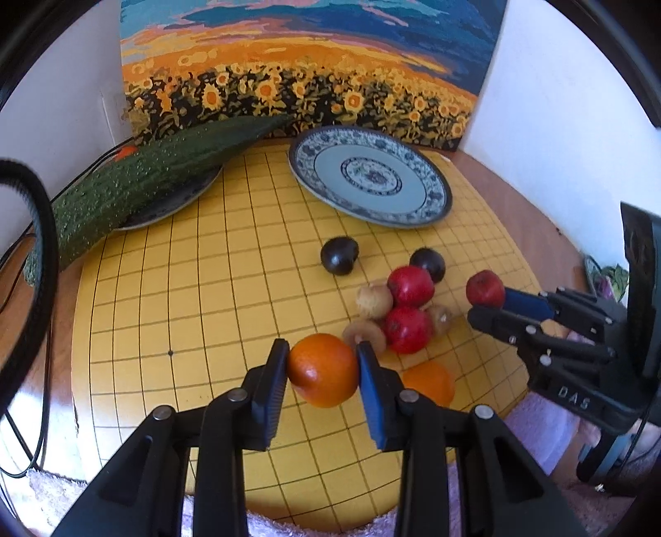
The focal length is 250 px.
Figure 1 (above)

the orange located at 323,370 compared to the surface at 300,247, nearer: orange located at 323,370
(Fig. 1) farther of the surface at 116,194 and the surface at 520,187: surface at 520,187
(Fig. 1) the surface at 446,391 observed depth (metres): 0.121
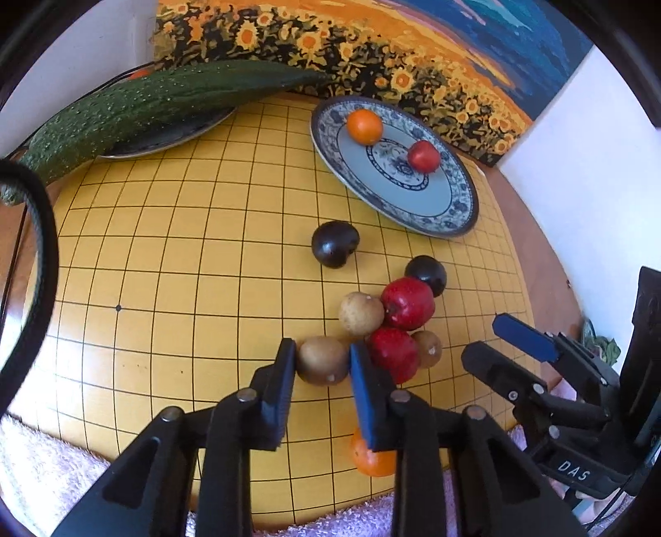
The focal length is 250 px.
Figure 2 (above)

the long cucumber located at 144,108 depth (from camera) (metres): 0.104
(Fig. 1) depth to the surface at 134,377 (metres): 0.120
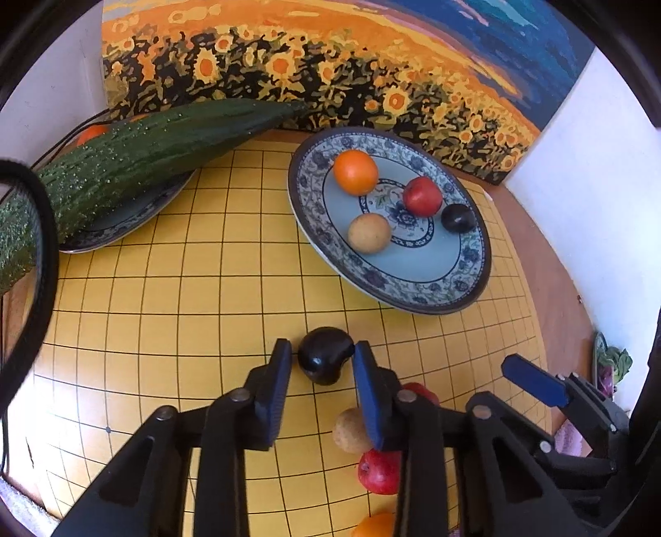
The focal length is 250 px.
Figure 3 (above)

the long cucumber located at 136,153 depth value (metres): 0.097
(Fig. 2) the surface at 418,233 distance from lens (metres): 0.188
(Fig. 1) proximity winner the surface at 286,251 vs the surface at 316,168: surface at 286,251
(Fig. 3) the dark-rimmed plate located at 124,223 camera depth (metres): 0.122
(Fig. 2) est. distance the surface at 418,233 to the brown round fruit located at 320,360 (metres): 0.135
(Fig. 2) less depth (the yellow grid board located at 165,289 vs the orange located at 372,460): orange
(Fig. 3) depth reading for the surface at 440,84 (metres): 0.165
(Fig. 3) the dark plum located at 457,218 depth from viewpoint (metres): 0.176
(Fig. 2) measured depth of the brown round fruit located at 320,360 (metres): 0.107
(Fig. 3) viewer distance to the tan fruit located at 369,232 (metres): 0.143
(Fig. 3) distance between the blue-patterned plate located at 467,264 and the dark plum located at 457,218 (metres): 0.038
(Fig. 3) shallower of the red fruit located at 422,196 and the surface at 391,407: surface at 391,407
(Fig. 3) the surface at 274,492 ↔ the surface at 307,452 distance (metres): 0.030
